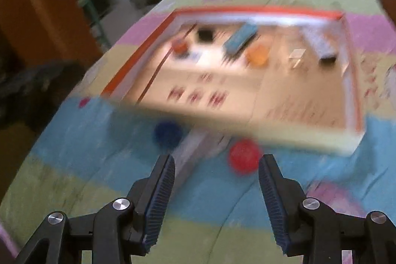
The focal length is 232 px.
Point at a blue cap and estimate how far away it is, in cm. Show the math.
Pixel: (166, 133)
Edges: (160, 147), (174, 121)
Size in pixels = √((174 - 160)² + (147 - 121)²) = 30 px
Actual size ≈ 3.2 cm
Depth = focal length × actual size / size in pixels = 232 × 3.2 / 30 = 24.7 cm
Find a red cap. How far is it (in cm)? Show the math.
Pixel: (244, 155)
Edges: (237, 173), (250, 140)
Size in pixels = √((250 - 237)² + (173 - 140)²) = 35 px
Actual size ≈ 3.3 cm
Depth = focal length × actual size / size in pixels = 232 × 3.3 / 35 = 21.9 cm
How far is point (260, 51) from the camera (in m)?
0.294
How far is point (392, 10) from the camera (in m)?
0.723
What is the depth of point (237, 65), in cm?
30.0
